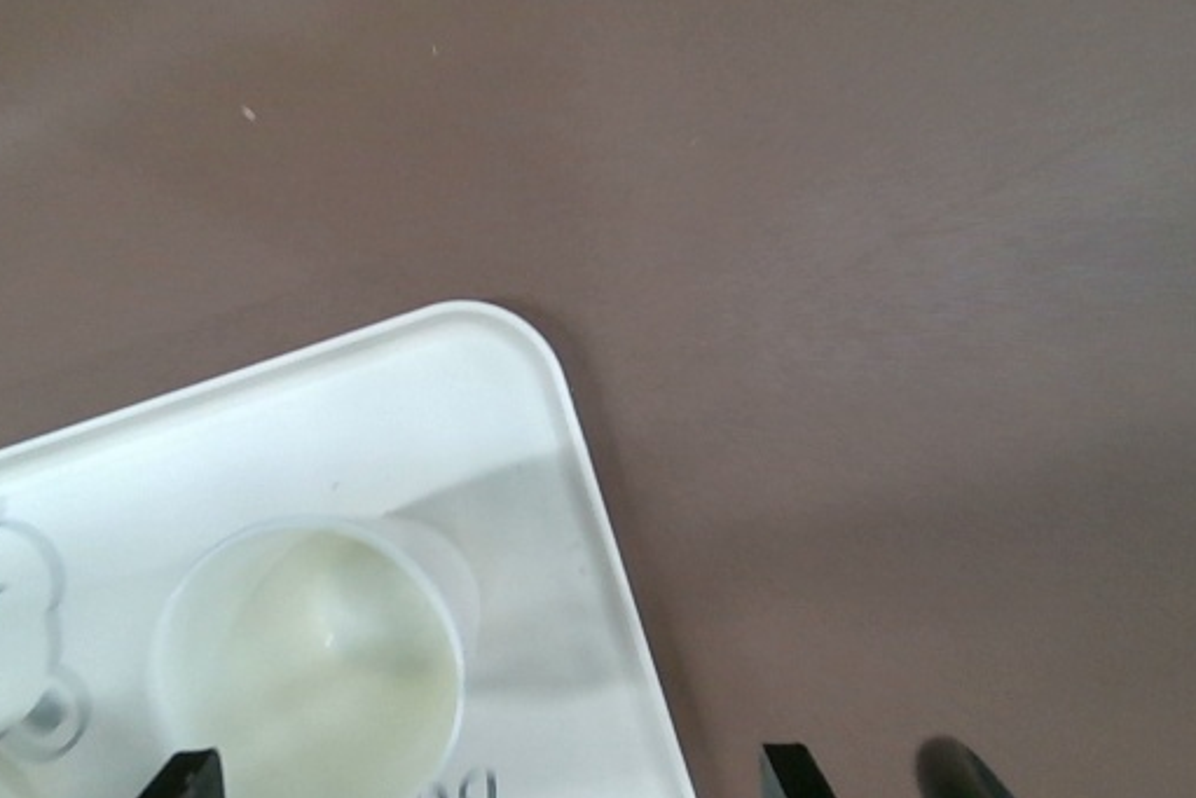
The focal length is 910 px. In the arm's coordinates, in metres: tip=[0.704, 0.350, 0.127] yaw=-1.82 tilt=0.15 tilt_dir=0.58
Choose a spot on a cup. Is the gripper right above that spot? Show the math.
Cup: pixel (314, 637)
Where the gripper would land: (558, 611)
Offset right in the picture ≈ -0.080 m
Offset up in the picture ≈ -0.009 m
Picture right, in the arm's axes = (cos(yaw), sin(yaw)) = (cos(-1.82), sin(-1.82)) = (-0.247, -0.969)
Picture up, in the arm's axes = (-sin(yaw), cos(yaw)) = (0.969, -0.247)
Move = offset right × picture right + offset up × picture up = -0.080 × (-0.247, -0.969) + (-0.009) × (0.969, -0.247) = (0.011, 0.080) m
Goal = tip + move = (0.704, 0.350) + (0.011, 0.080) = (0.715, 0.430) m
Length of the move = √(0.011² + 0.080²) = 0.081 m
Lined up (within 0.02 m)? 0.081 ≥ 0.02, so no
